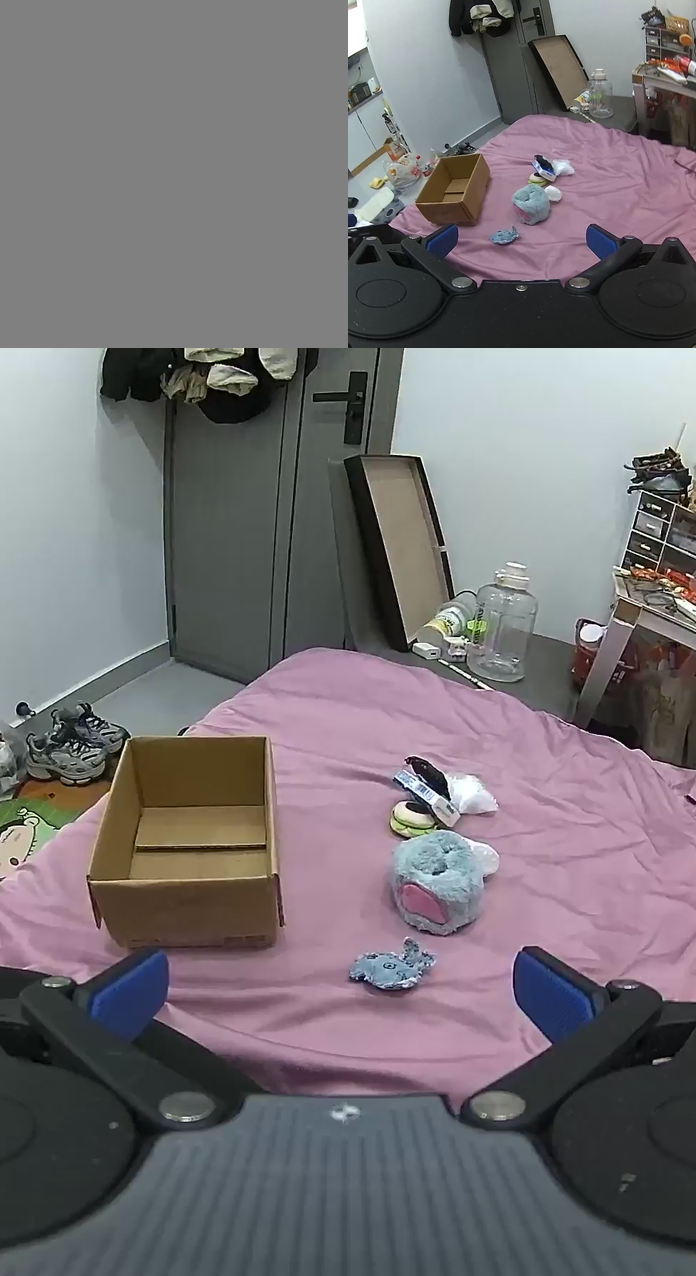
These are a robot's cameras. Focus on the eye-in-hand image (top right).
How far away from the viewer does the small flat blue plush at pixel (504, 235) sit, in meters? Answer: 0.421 m
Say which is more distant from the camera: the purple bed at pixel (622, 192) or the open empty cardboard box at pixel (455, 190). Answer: the open empty cardboard box
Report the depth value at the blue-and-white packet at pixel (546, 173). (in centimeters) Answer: 53.0 cm
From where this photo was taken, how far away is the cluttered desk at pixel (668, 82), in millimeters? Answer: 453 mm
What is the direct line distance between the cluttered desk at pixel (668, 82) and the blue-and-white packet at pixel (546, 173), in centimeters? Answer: 49.3 cm
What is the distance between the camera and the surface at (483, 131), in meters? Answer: 1.861 m
